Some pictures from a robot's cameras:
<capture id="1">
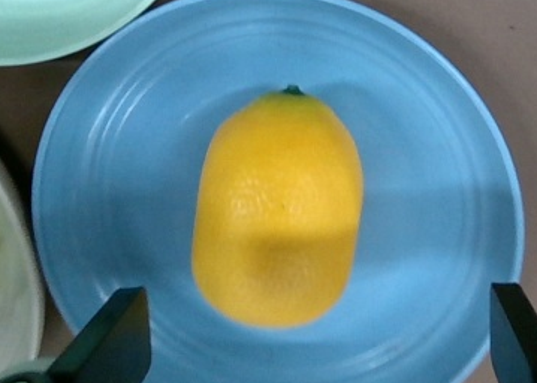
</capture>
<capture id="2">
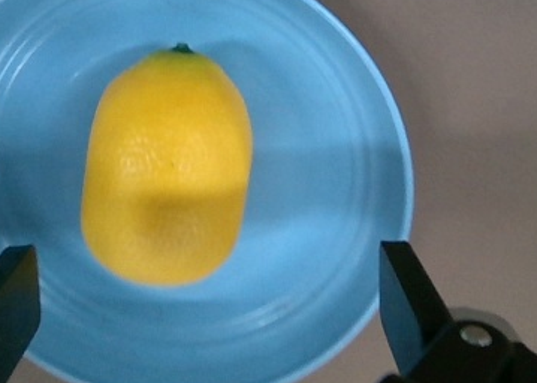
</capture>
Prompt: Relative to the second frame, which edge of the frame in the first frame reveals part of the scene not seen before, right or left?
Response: Left

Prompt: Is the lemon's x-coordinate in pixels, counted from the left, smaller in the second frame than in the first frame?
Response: Yes

